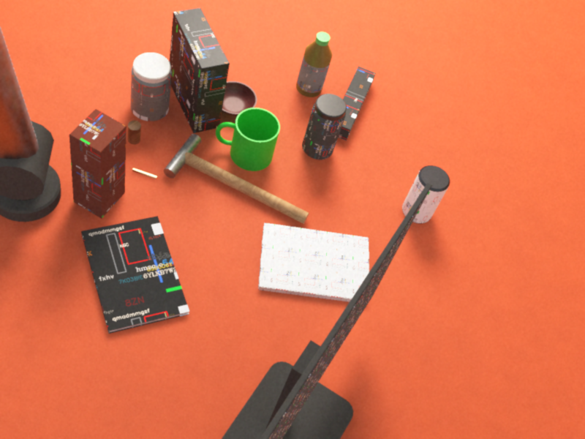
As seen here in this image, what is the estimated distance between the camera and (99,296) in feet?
4.883

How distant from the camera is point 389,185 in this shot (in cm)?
177.0

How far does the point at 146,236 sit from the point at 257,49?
0.594 metres

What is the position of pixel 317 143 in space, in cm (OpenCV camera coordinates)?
(5.3, -16.1, 172.4)

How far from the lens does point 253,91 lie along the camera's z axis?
1.814 metres

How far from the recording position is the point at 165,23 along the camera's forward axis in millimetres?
1924

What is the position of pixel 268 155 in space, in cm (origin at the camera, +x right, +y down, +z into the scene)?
(-4.9, -13.3, 170.1)

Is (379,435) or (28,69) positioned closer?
(379,435)

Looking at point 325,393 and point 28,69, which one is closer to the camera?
point 325,393

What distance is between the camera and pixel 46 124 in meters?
1.696

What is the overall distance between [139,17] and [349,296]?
85.0 cm

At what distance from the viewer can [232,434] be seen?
1.388 meters

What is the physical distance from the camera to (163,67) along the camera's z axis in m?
1.664

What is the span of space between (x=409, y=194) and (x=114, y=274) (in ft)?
2.022

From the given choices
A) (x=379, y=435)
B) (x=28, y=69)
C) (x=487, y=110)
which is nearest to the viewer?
(x=379, y=435)

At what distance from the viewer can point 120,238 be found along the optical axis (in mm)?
1561

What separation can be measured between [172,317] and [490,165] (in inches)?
32.07
